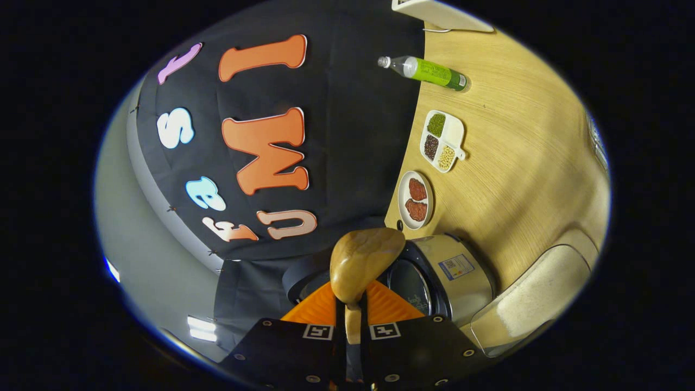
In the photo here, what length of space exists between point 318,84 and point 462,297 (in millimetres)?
656

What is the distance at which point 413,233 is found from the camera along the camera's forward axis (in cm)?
59.2

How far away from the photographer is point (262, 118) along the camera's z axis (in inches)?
17.62

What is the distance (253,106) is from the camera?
1.338 feet

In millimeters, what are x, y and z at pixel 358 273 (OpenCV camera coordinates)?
(5, 48, 90)

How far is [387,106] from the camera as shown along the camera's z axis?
0.493 meters

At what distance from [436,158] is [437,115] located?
13.0 cm

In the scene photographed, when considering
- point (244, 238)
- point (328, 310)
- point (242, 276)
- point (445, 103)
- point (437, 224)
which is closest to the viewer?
point (328, 310)

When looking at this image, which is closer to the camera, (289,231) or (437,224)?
(437,224)

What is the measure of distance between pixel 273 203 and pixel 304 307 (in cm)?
68.7

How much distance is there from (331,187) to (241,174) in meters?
0.378

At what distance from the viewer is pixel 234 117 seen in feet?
1.352

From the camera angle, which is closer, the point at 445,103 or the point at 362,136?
the point at 445,103

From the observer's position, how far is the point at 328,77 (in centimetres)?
39.4

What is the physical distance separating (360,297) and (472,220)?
0.332m

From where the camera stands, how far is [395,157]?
662 mm

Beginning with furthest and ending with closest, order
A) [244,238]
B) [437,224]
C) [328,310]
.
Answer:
[244,238]
[437,224]
[328,310]

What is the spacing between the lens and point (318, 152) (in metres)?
0.593

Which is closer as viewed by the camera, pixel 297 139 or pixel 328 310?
pixel 328 310

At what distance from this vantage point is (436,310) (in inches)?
7.24

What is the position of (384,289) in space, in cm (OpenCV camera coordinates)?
(2.5, 7.6, 11.0)

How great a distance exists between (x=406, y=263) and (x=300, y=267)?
0.184m

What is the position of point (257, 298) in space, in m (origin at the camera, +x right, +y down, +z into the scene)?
(-0.682, 0.832, 0.935)
